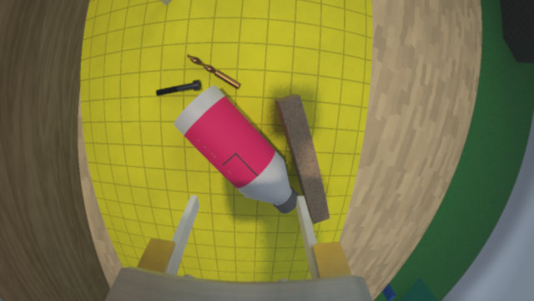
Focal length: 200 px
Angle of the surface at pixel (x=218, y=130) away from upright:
76°
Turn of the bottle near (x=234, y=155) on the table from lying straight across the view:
49°
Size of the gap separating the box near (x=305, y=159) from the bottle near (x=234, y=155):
5 mm
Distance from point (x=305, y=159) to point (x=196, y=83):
142 mm
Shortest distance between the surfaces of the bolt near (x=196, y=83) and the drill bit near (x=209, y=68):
13 mm
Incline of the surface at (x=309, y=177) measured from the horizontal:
0°
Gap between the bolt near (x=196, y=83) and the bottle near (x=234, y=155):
11 mm
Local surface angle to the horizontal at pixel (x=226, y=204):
0°
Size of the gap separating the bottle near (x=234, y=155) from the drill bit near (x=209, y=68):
14 mm
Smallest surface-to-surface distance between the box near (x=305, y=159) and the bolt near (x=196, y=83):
83 mm
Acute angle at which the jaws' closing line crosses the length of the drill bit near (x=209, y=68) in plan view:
34°
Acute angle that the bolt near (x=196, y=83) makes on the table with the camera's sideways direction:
5°
